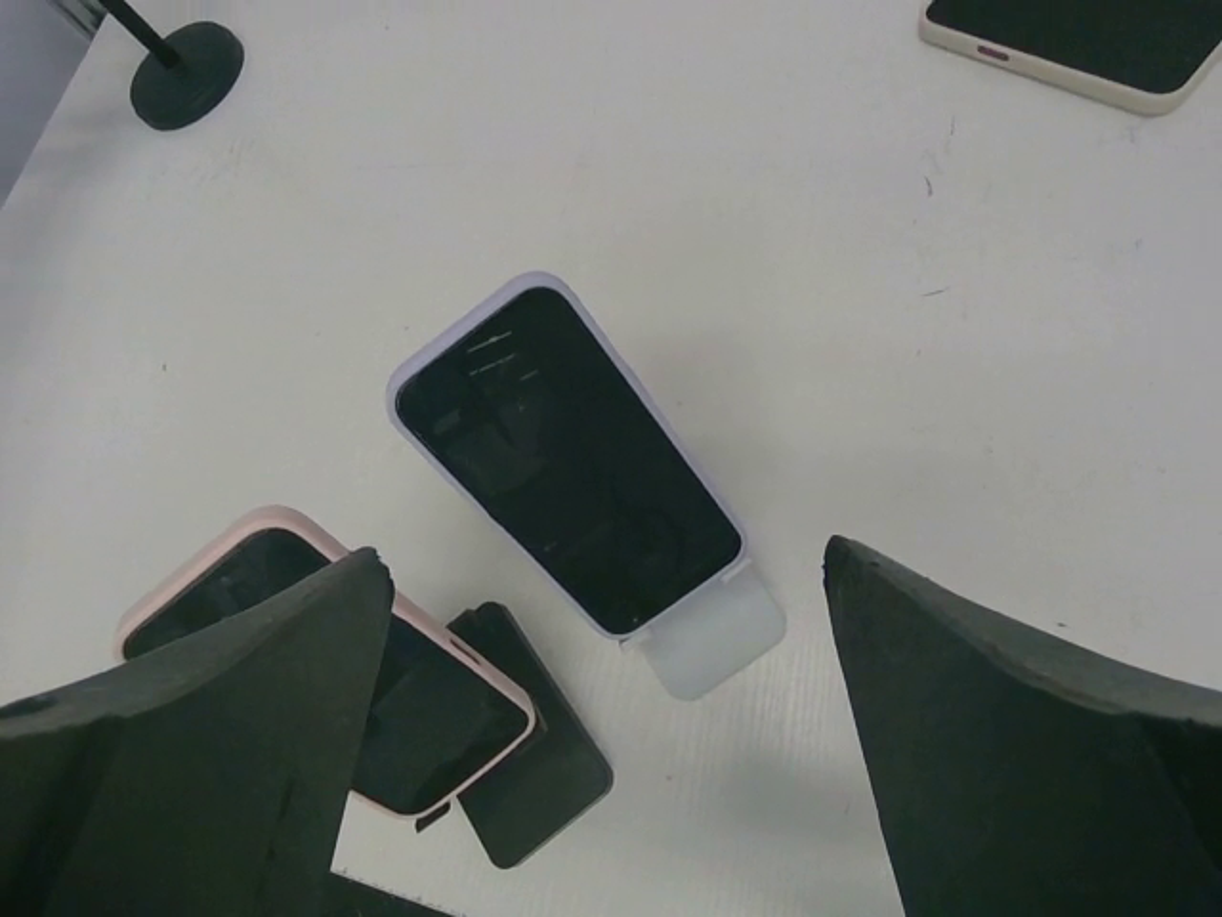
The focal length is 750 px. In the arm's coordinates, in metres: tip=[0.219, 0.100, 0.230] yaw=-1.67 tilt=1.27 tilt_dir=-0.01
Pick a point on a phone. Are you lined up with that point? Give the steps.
Phone: pixel (1135, 56)
Where the gripper would land if it went straight down: (750, 674)
Error right in the image ≈ 0.222 m
Error up in the image ≈ 0.304 m
Image right, in the arm's axes = (cos(yaw), sin(yaw)) = (cos(-1.67), sin(-1.67)) = (-0.099, -0.995)
Image up, in the arm's axes = (-sin(yaw), cos(yaw)) = (0.995, -0.099)
Move = error right × image right + error up × image up = 0.222 × (-0.099, -0.995) + 0.304 × (0.995, -0.099) = (0.281, -0.251) m
Target = tip + move = (0.219, 0.100) + (0.281, -0.251) = (0.500, -0.151) m
Distance to move = √(0.281² + (-0.251)²) = 0.377 m
Lined up (within 0.02 m)? 0.377 ≥ 0.02, so no
